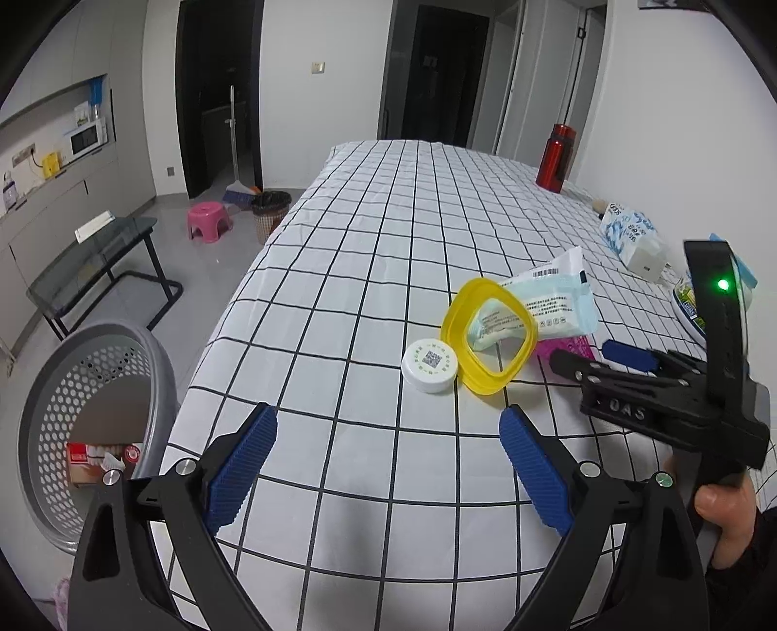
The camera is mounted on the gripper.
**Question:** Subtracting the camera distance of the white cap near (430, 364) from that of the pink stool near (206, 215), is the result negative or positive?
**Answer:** positive

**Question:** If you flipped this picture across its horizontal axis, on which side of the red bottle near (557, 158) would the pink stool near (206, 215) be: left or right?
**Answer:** left

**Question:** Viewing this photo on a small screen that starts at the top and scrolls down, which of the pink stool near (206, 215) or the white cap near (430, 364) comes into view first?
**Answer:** the pink stool

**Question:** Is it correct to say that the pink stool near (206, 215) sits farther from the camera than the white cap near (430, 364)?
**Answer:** yes

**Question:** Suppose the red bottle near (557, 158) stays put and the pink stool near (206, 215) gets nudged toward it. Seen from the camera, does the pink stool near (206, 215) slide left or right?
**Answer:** right

